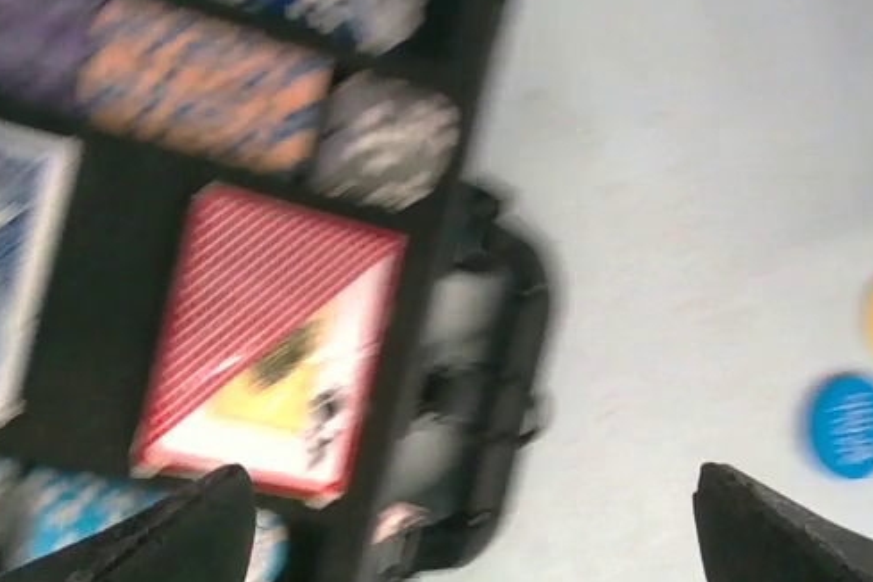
> Is the red deck located at 274,341 left or right of the gripper, and by how much? [cm] Reply in plain English.
Should be 6.7 centimetres left.
> Please estimate how far the red deck located at 274,341 lies ahead of the gripper tips along its pointing axis. [cm] Reply in plain English.
Something like 9.2 centimetres.
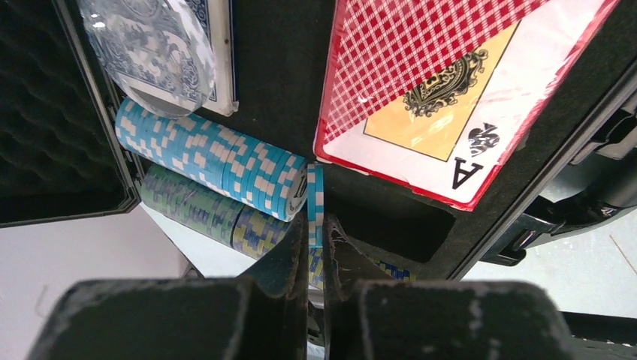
> Is the red card deck located at 429,98 left or right of the gripper, and by how much? [cm] Reply in plain English.
Should be 3.6 centimetres right.
> Please estimate how far the blue deck located at 219,45 lies ahead of the gripper tips along its pointing axis. [cm] Reply in plain English.
Something like 3.6 centimetres.
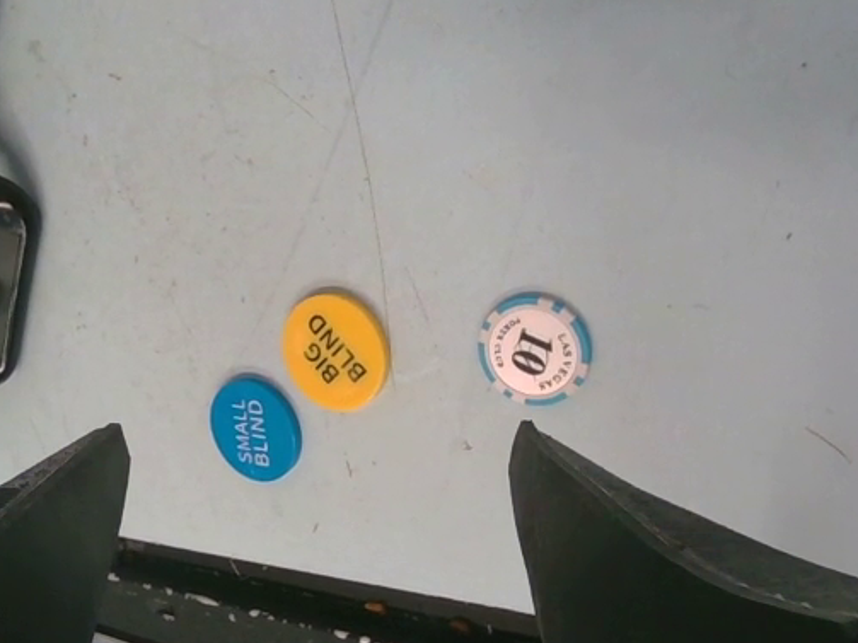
> Is the white chip left or right of the gripper, and by how much? [cm] Reply in plain English.
Should be 7.7 centimetres right.
> Please estimate how far the white chip lies ahead of the gripper tips along its pointing axis. [cm] Reply in plain English.
Something like 8.4 centimetres.
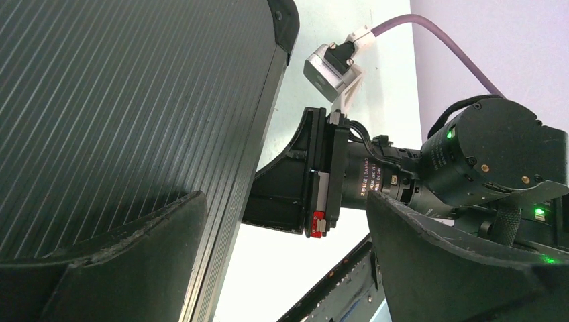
> Is the lid located at 127,100 left or right of the gripper, and by how much? [cm] Reply in plain English.
Should be 6.6 centimetres left.
> Please estimate how far the lid located at 127,100 lies ahead of the gripper tips along its pointing axis. [cm] Reply in plain English.
Something like 1.7 centimetres.
